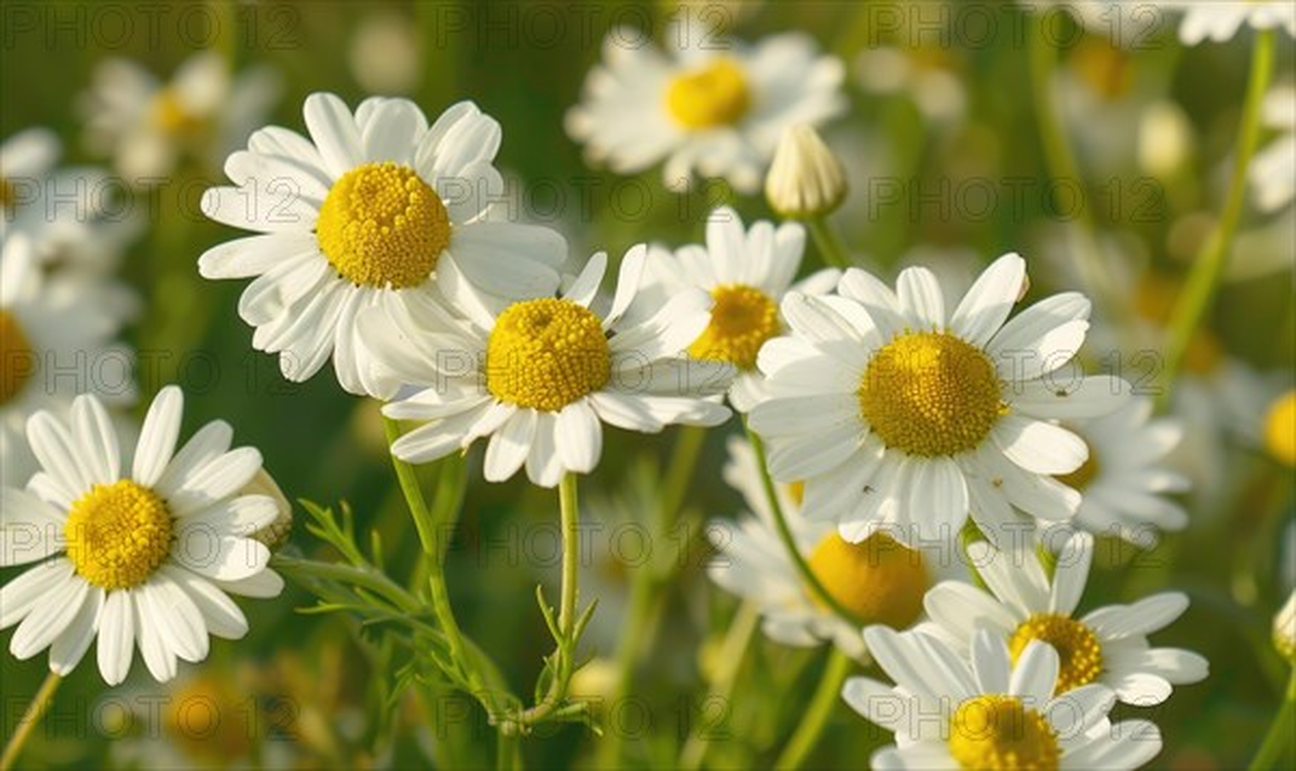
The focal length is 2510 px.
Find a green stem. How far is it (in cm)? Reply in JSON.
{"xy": [1230, 217], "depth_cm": 19.8}
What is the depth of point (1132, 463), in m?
0.189
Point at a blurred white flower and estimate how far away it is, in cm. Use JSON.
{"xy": [703, 102], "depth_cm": 22.2}
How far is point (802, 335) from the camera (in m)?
0.157
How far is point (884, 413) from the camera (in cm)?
15.5
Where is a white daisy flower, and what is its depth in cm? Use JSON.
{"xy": [929, 402], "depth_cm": 15.4}
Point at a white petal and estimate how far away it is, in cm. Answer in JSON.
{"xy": [158, 437], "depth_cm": 15.9}
